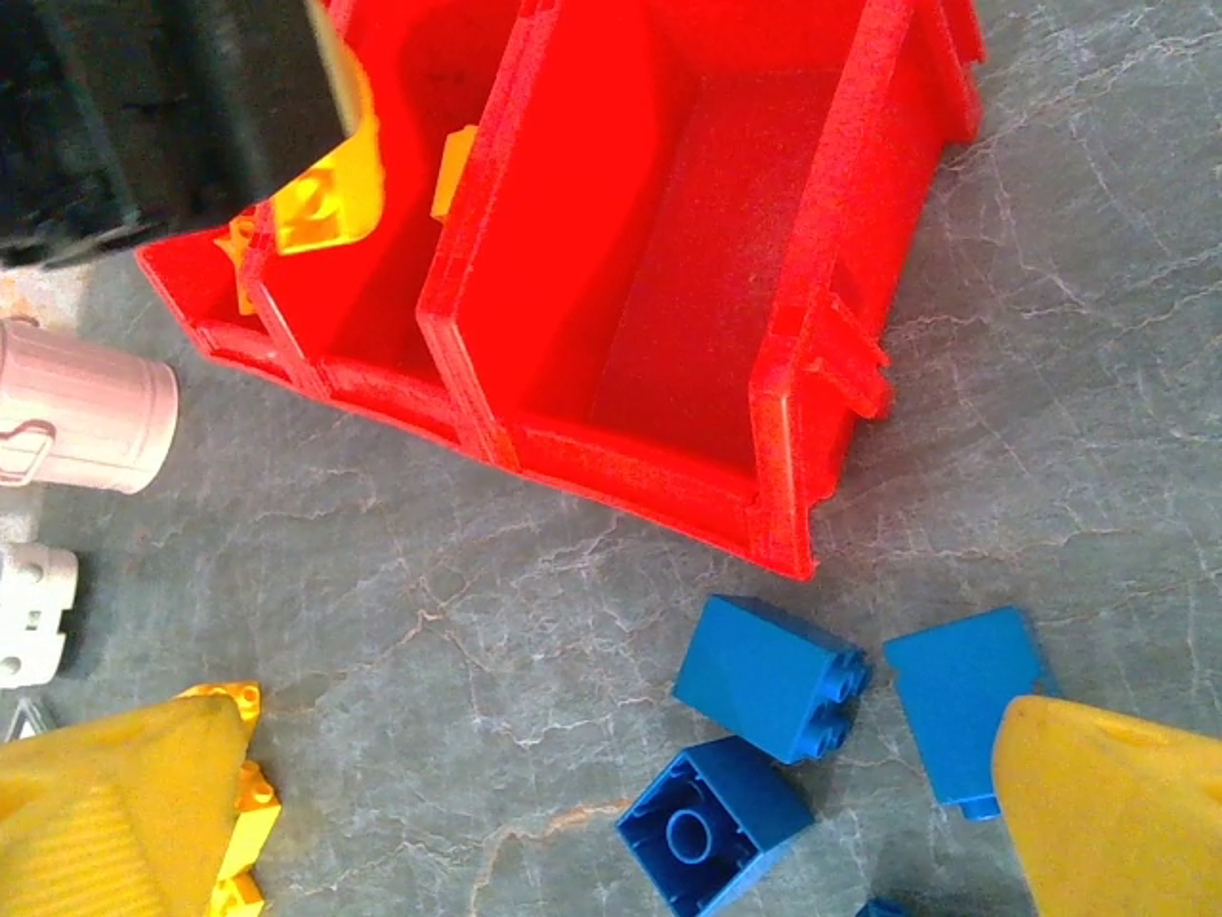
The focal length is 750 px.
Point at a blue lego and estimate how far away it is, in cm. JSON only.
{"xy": [718, 816], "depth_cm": 19.6}
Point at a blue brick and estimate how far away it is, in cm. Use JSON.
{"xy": [766, 673], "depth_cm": 20.0}
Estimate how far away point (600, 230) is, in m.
0.27
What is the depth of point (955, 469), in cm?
21.4
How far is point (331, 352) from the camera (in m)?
0.33
